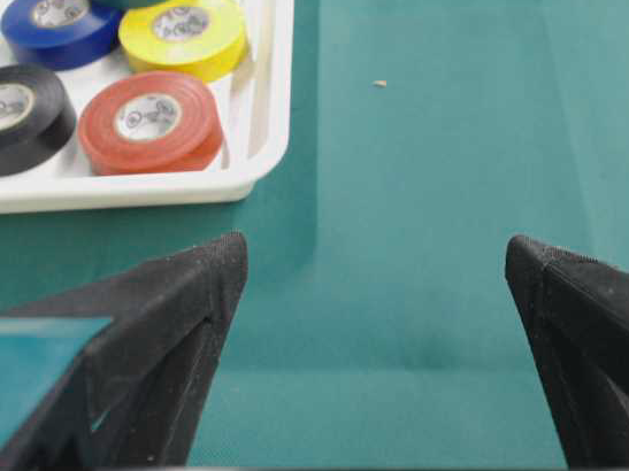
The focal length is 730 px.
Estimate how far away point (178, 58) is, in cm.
42.5
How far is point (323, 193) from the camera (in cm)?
38.4
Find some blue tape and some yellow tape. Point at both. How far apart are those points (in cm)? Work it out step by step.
Blue tape: at (58, 29), depth: about 44.4 cm
Yellow tape: at (192, 35), depth: about 43.8 cm
Gap across the image: about 8.4 cm
Depth gap = 44.4 - 43.8 = 0.6 cm
Straight-line distance = sqrt(gap across the image^2 + depth gap^2) = sqrt(8.4^2 + 0.6^2) = 8.4 cm
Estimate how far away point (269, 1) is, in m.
0.469
